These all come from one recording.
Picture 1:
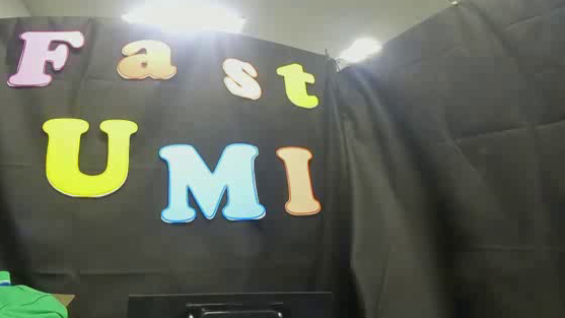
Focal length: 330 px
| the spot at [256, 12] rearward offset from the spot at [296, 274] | 109 cm |
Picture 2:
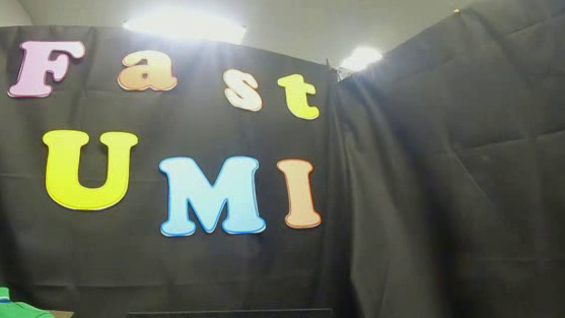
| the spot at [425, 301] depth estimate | 91 cm |
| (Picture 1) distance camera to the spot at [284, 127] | 130 cm |
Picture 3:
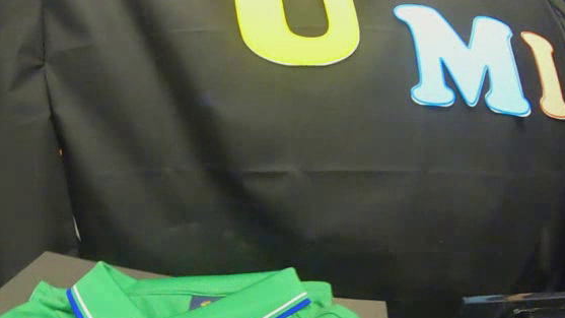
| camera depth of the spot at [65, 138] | 65 cm |
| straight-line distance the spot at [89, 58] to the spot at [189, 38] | 23 cm |
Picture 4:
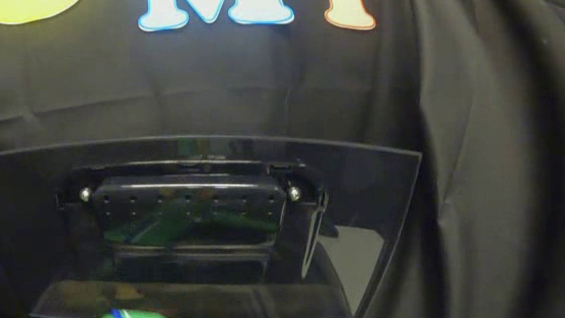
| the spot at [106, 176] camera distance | 21 cm |
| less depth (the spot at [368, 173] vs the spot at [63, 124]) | the spot at [368, 173] |
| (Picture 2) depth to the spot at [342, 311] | 110 cm |
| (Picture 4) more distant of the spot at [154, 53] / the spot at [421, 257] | the spot at [421, 257] |
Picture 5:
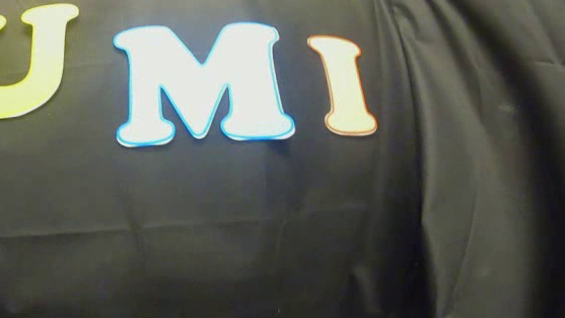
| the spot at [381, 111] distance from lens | 81 cm |
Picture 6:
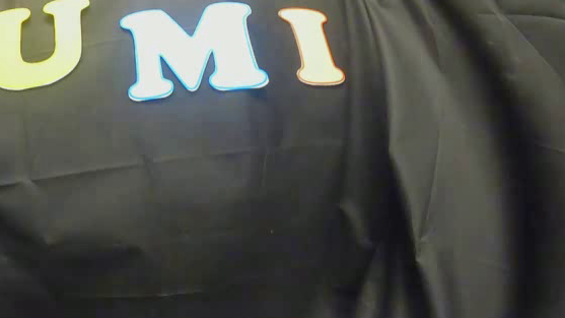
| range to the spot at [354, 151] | 94 cm |
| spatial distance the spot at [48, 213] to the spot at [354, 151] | 86 cm |
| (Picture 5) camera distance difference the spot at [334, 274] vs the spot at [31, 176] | 24 cm |
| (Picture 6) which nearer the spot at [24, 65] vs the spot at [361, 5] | the spot at [24, 65] |
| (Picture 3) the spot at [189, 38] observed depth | 68 cm |
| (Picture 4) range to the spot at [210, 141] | 22 cm |
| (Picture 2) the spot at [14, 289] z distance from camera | 65 cm |
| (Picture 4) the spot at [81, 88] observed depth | 64 cm |
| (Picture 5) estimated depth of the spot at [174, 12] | 63 cm |
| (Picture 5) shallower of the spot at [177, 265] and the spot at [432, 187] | the spot at [177, 265] |
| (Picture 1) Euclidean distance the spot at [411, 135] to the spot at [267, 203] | 63 cm |
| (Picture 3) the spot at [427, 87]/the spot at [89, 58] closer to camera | the spot at [89, 58] |
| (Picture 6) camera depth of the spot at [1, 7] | 57 cm |
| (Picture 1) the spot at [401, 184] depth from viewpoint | 115 cm |
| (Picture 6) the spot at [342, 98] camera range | 94 cm |
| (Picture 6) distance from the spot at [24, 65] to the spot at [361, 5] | 101 cm |
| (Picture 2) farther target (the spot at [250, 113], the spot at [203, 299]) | the spot at [250, 113] |
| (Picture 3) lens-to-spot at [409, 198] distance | 78 cm |
